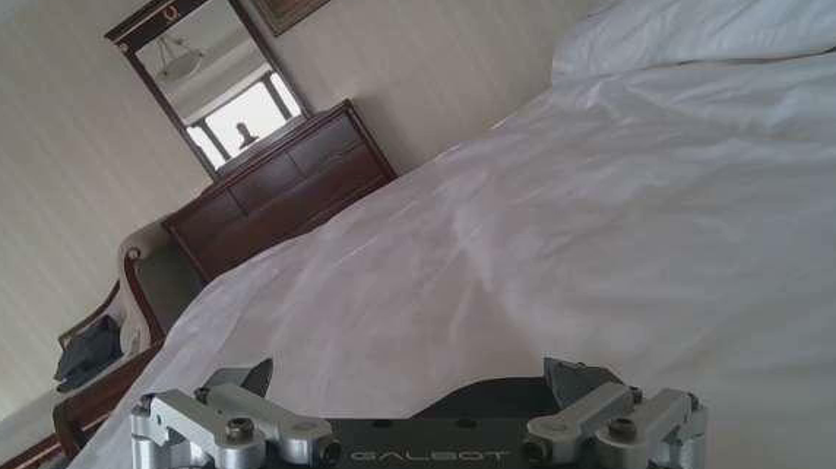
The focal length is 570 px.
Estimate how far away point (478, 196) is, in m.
0.763
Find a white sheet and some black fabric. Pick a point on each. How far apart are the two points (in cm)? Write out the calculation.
White sheet: pixel (654, 225), depth ≈ 44.3 cm
Black fabric: pixel (94, 349), depth ≈ 300.7 cm
Gap across the image ≈ 183.4 cm
Depth gap = 300.7 - 44.3 = 256.4 cm
Distance = √(gap across the image² + depth gap²) = √(183.4² + 256.4²) = 315.2 cm
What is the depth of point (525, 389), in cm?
34.0
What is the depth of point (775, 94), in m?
0.536
